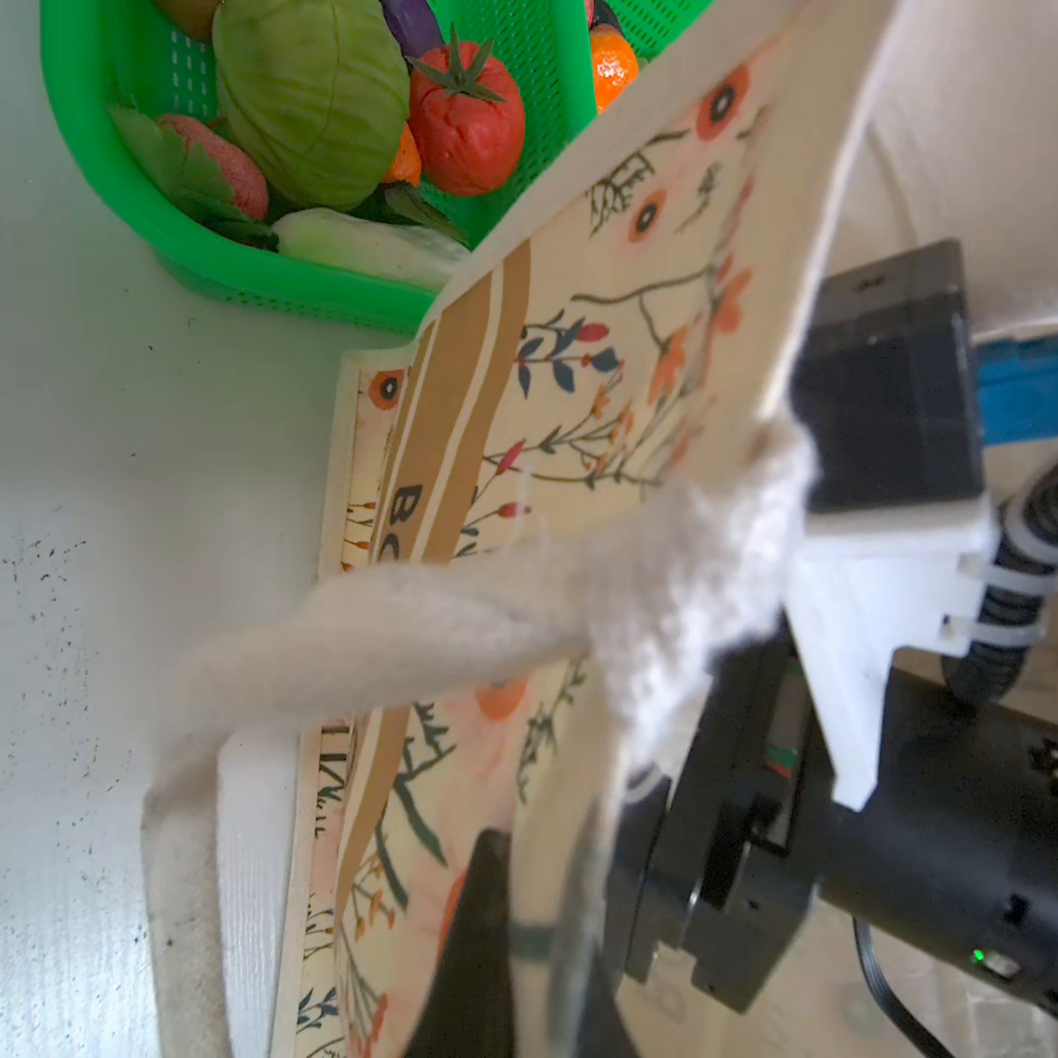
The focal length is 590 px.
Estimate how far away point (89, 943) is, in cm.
24.5
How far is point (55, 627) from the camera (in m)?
0.253
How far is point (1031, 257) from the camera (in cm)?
9.0
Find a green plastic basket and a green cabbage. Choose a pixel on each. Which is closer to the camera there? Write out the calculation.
Green plastic basket: pixel (92, 34), depth ≈ 20.8 cm
Green cabbage: pixel (315, 82), depth ≈ 26.2 cm
Depths: 20.8 < 26.2
Closer to the camera: green plastic basket
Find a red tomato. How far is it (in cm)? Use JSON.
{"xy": [467, 104], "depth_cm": 33.9}
